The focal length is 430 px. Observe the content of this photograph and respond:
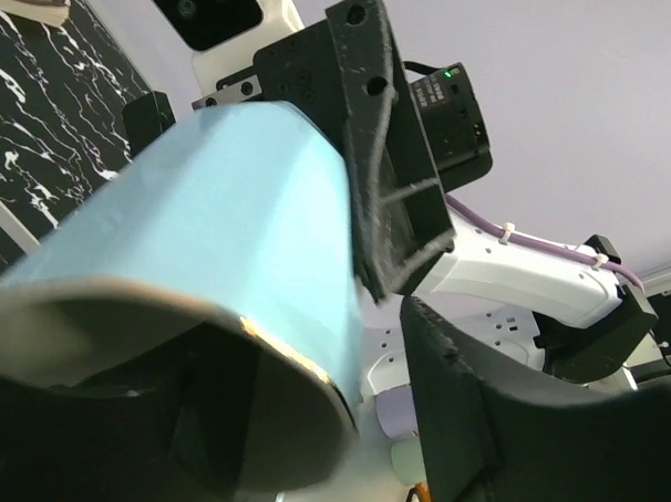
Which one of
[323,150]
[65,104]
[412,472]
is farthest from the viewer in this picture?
[412,472]

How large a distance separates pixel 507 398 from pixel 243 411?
0.203ft

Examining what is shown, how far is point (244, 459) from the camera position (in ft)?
0.338

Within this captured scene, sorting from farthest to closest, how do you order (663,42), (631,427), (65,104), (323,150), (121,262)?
(663,42) > (65,104) > (323,150) > (121,262) > (631,427)

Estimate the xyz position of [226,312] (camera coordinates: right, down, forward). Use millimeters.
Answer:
(-16, 9, 65)

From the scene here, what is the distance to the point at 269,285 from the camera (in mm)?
73

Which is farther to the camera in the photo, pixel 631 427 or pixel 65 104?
pixel 65 104

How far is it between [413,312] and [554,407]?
0.282 feet

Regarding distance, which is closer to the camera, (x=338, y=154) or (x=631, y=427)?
(x=631, y=427)

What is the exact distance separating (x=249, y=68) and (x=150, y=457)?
17.7 centimetres

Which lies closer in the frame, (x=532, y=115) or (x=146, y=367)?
(x=146, y=367)

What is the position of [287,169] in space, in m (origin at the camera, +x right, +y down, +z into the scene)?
(-0.011, -0.019, 0.102)

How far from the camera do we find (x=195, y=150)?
0.095 metres

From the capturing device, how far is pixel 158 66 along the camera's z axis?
2.198ft

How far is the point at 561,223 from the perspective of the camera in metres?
0.686

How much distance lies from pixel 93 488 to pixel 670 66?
75.0 centimetres

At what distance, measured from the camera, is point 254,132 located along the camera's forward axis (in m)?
0.110

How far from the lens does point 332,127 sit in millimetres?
179

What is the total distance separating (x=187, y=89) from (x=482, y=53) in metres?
0.448

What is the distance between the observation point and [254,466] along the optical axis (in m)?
0.102

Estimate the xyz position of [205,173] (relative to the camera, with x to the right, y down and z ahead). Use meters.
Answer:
(-0.026, -0.016, 0.087)

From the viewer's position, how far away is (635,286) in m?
0.369

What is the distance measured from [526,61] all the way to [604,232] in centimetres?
29.9
